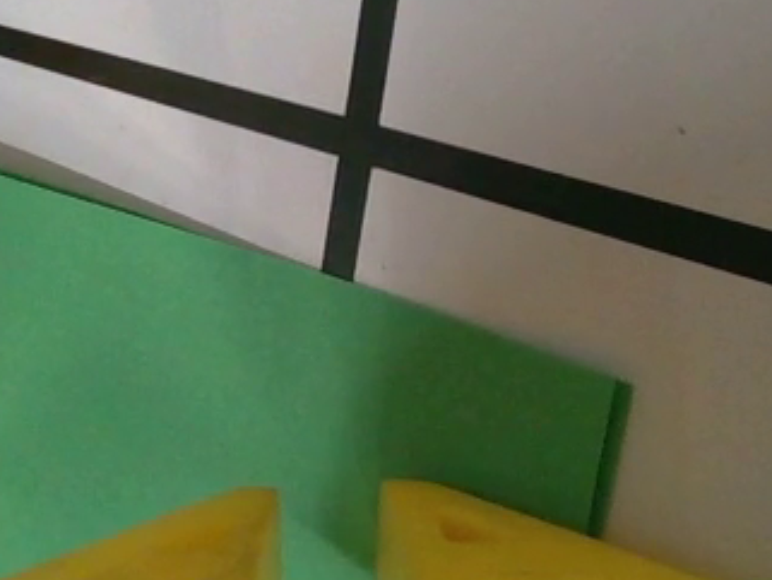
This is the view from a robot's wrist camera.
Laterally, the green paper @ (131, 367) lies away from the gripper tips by 2.4 cm to the left.
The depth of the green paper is 11.4 cm.
